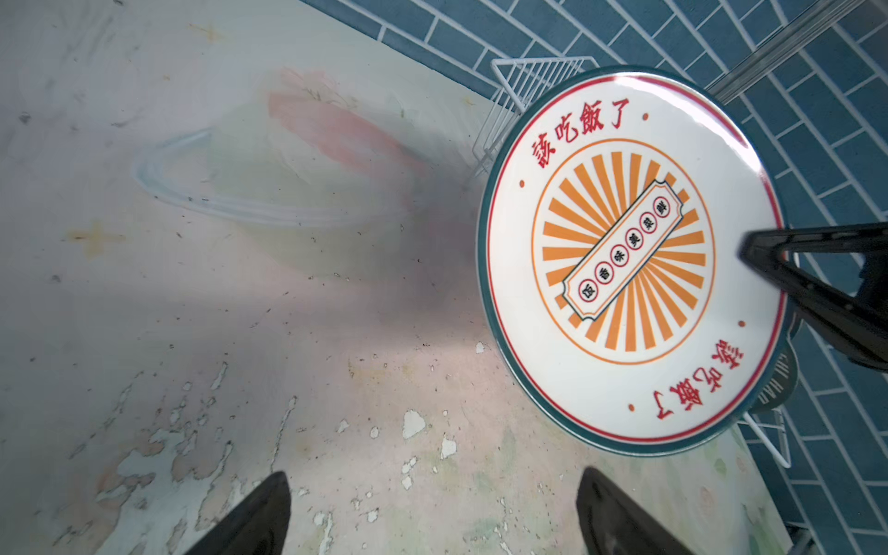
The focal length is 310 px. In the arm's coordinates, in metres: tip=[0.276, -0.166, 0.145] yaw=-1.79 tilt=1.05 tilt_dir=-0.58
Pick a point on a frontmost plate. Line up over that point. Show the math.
Frontmost plate: pixel (636, 324)
Spot straight below the gripper: (315, 483)
Error right in the image ~ 0.108 m
Error up in the image ~ 0.064 m
Image right, in the arm's axes = (cos(yaw), sin(yaw)) = (cos(-1.79), sin(-1.79)) = (-0.217, -0.976)
Image up, in the arm's axes = (-sin(yaw), cos(yaw)) = (0.976, -0.217)
Move = error right * image right + error up * image up = 0.108 * (-0.217, -0.976) + 0.064 * (0.976, -0.217) = (0.039, -0.119) m
Goal = tip + move = (0.276, -0.166) + (0.039, -0.119) = (0.315, -0.285) m
Length of the move = sqrt(0.039**2 + (-0.119)**2) = 0.125 m
Lined up before the move (within 0.02 m)? 0.125 >= 0.02, so no
